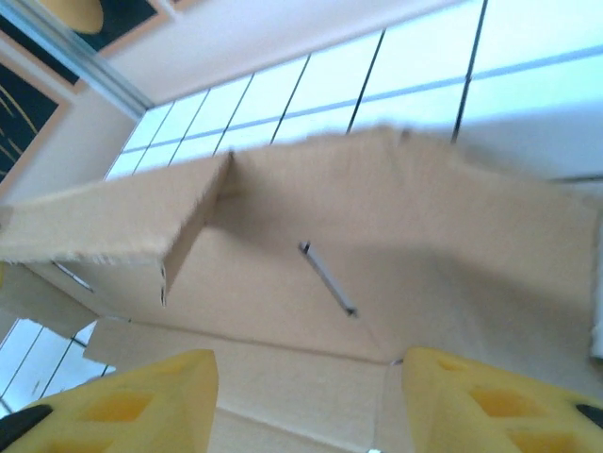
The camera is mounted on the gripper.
Measured from the camera, point (359, 404) is 215 mm away.
Measured from the camera, point (568, 17) is 267 mm away.
Measured from the camera, point (375, 397) is 211 mm away.
Measured from the camera, point (21, 45) is 613 mm away.
Measured from the camera, point (41, 138) is 634 mm away.
Measured from the camera, point (392, 176) is 103 mm away.
